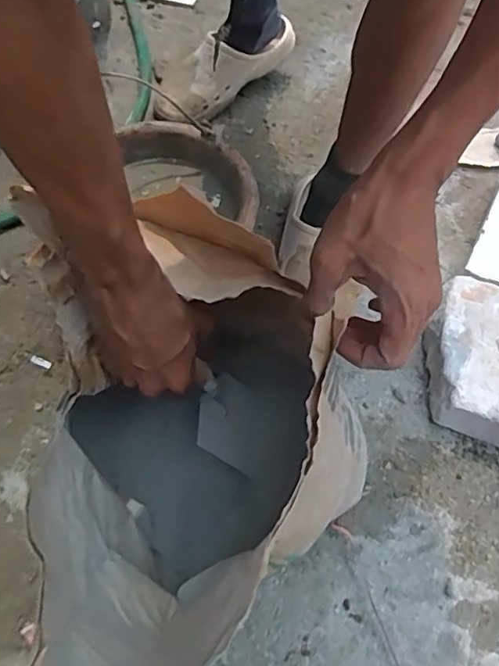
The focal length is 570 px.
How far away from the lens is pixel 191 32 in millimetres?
1112

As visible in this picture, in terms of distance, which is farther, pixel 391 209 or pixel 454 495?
pixel 454 495

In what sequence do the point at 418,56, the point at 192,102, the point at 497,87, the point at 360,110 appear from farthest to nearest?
the point at 192,102 > the point at 360,110 > the point at 418,56 > the point at 497,87

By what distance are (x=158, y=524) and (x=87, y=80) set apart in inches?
16.82

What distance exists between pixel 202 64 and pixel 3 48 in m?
0.689

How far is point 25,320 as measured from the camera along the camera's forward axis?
77.9cm

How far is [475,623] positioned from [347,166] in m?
0.551

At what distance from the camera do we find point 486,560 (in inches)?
24.96

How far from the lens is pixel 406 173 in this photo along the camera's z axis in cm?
33.9

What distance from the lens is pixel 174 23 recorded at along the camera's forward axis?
111.2cm

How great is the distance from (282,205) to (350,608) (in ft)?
1.860

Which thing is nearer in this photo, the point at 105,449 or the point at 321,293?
the point at 321,293

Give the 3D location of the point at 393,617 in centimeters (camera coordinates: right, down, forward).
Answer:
(15.4, 30.4, 60.5)

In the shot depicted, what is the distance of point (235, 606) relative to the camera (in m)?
0.336

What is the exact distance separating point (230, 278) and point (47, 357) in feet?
1.265

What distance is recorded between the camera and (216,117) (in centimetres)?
97.2

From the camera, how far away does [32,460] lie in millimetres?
691

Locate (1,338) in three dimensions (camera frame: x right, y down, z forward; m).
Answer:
(-0.327, 0.007, 0.770)

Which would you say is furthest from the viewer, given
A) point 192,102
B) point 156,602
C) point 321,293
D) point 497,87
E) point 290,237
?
point 192,102

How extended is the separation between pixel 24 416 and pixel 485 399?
1.837 feet

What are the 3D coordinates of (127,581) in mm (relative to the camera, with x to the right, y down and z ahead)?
(-92, 189, 443)

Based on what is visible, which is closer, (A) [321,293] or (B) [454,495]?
(A) [321,293]

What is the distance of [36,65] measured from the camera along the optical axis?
1.024ft
